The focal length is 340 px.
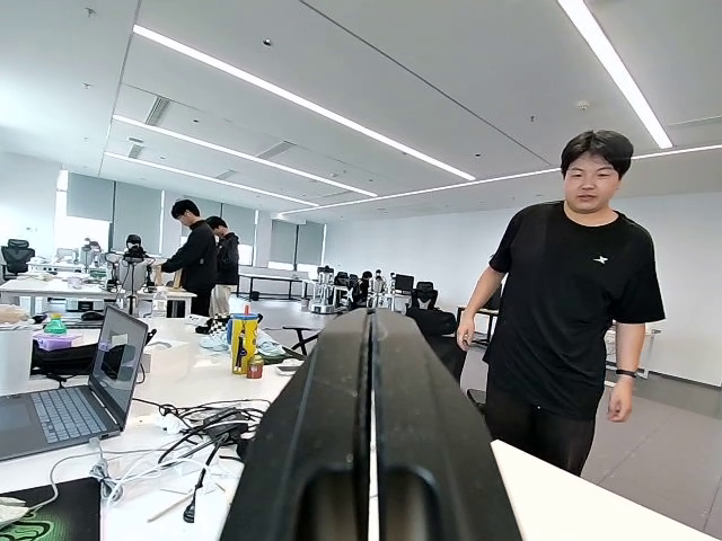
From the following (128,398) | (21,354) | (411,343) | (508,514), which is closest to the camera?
(508,514)

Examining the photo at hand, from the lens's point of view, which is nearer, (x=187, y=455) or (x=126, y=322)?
(x=187, y=455)

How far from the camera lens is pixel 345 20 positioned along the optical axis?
2.176m

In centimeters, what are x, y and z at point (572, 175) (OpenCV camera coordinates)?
(57.3, -33.9, 96.1)

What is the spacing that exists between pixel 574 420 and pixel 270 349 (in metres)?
1.113

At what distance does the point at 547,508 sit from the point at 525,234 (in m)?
0.761

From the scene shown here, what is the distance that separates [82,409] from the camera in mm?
791

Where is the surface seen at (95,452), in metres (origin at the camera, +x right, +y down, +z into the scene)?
(-0.523, 0.300, 0.652)

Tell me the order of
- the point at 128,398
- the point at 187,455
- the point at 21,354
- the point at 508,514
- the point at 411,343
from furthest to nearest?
the point at 21,354 → the point at 128,398 → the point at 187,455 → the point at 411,343 → the point at 508,514

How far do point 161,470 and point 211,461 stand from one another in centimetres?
8.2

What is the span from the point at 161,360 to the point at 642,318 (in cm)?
148.4

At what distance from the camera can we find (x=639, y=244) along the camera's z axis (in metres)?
0.944

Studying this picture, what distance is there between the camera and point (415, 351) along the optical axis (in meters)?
0.074

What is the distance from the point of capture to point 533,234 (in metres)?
1.058

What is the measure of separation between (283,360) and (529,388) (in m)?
0.891

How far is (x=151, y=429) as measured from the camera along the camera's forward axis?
2.459 feet

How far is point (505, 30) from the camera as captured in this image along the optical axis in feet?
6.973

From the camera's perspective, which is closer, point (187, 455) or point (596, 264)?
point (187, 455)

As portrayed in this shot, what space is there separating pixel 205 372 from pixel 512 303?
105.3cm

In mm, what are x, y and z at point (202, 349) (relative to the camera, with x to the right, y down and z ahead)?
(-691, 226, 1424)

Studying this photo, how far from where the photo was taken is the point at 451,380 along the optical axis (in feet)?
0.223

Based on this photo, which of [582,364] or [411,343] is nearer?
[411,343]

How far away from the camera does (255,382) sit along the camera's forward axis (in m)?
1.110
